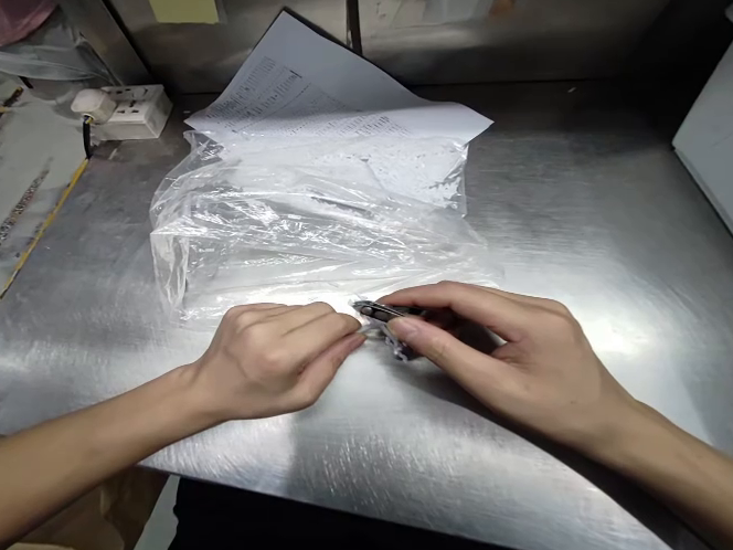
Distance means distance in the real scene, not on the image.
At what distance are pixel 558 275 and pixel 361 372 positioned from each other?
194 millimetres

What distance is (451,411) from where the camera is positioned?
285mm

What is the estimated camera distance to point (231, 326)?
229 mm

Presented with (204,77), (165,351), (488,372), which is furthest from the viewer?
(204,77)

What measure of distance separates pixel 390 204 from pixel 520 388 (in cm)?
22.2

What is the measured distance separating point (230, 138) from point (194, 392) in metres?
0.354

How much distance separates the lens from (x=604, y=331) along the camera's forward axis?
0.321m

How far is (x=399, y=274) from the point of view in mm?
312

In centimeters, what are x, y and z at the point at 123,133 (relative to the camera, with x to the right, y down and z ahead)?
(-29.8, -23.3, 34.4)

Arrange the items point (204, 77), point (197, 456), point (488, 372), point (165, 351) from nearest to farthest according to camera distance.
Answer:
point (488, 372) → point (197, 456) → point (165, 351) → point (204, 77)

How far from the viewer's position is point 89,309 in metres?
0.286

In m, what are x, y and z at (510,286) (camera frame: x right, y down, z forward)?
(0.111, 0.010, 0.327)

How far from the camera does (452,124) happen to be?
389 mm

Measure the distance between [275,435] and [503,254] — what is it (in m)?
0.267

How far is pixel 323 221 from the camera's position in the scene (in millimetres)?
332

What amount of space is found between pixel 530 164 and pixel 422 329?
0.274 meters

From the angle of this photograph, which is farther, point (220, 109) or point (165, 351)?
point (220, 109)

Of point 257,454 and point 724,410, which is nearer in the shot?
point 257,454

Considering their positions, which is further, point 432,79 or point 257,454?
point 432,79

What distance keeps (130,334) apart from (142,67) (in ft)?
1.368

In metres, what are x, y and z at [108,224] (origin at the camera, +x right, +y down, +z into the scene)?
(-0.285, -0.072, 0.320)

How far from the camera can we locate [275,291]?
0.303 m

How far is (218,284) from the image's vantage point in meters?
0.304
